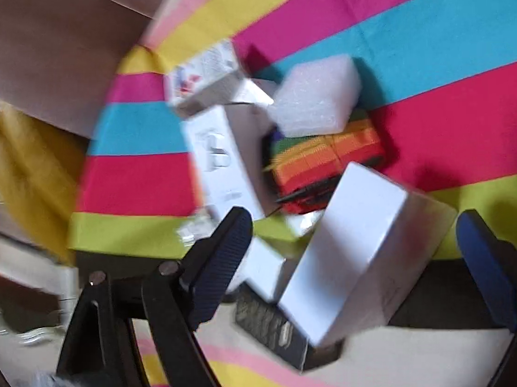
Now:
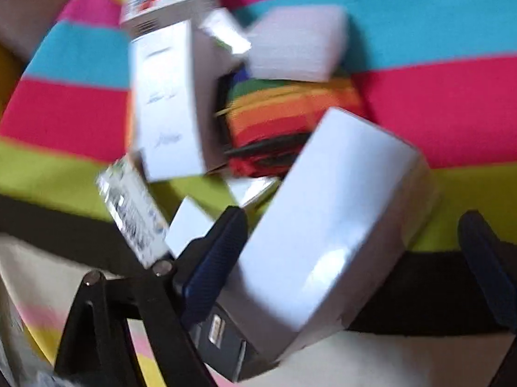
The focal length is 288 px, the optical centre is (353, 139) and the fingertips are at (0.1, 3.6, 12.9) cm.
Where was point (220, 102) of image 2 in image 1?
[265, 159]
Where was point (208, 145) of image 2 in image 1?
[262, 195]
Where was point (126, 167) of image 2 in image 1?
[201, 219]
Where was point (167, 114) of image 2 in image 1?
[225, 178]
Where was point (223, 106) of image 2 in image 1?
[268, 162]
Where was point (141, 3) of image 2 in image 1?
[180, 85]
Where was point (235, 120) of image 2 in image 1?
[280, 173]
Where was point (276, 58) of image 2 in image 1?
[299, 121]
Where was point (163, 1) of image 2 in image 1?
[197, 85]
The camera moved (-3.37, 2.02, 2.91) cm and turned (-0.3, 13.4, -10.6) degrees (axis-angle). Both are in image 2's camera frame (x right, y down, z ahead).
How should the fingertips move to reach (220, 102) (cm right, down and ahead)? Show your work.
Same point in image 1: (265, 159)
Lens distortion: too large to triangulate
Depth ≈ 15.3 cm
Right of the camera ≈ -7.7 cm
Down from the camera ≈ -2.1 cm
Offset = (right, down, depth) - fingertips = (-7.7, -2.1, 15.3) - (0.1, 3.6, 12.9) = (-7.8, -5.7, 2.4) cm
Between the fingers? no
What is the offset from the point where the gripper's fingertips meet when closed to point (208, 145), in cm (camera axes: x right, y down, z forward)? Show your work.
Same point in image 1: (262, 195)
Lens distortion: too large to triangulate
Depth ≈ 14.0 cm
Right of the camera ≈ -7.8 cm
Down from the camera ≈ 0.3 cm
Offset = (right, down, depth) - fingertips = (-7.8, 0.3, 14.0) - (0.1, 3.6, 12.9) = (-7.9, -3.3, 1.1) cm
Between the fingers? no
